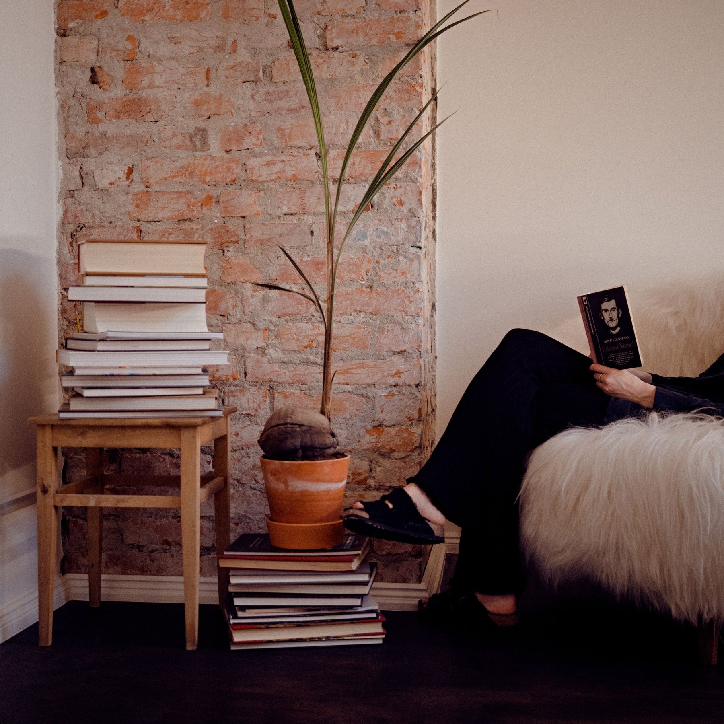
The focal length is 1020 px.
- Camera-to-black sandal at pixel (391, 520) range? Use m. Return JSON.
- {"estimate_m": 2.09}
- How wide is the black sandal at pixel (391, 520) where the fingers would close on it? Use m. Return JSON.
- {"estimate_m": 0.11}
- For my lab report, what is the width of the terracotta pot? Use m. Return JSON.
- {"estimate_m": 0.19}
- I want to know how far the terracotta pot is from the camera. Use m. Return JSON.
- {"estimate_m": 2.14}
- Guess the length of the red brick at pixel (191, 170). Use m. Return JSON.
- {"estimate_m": 0.24}
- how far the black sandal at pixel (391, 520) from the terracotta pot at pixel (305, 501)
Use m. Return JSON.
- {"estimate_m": 0.19}
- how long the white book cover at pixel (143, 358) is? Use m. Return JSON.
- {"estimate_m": 0.36}
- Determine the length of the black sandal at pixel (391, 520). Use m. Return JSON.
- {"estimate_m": 0.21}
